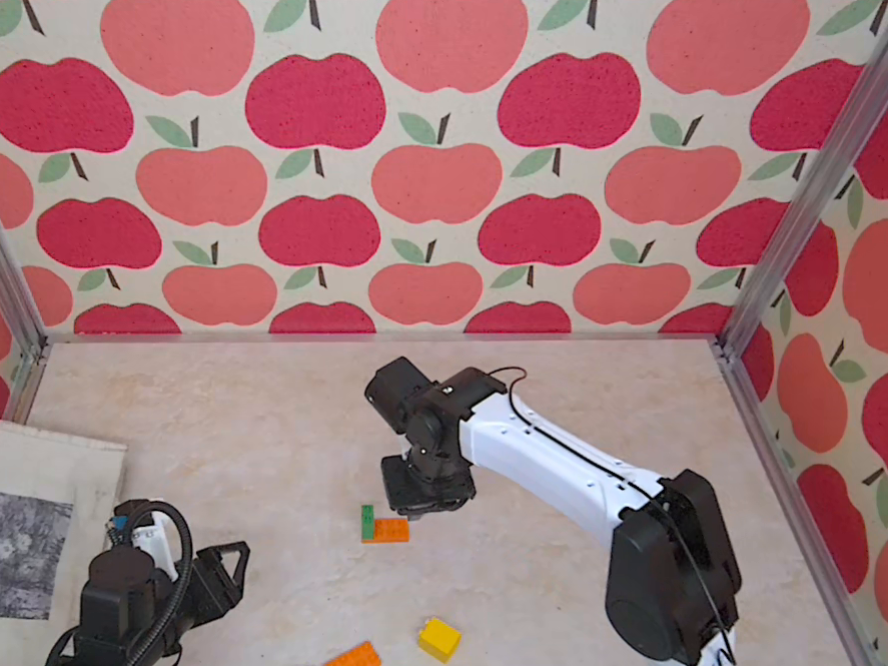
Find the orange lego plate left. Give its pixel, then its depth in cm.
(357, 664), 88.0 cm
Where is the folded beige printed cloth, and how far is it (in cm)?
(12, 536), 92.7 cm
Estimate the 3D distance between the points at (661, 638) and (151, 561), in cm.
42.6
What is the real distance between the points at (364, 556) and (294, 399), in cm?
30.0
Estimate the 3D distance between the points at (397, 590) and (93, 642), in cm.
43.0
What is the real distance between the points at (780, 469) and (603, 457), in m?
0.688
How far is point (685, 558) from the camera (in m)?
0.576
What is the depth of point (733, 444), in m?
1.099
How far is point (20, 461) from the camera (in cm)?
99.1
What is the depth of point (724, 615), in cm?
57.9
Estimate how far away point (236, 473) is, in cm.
106.4
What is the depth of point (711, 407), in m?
1.147
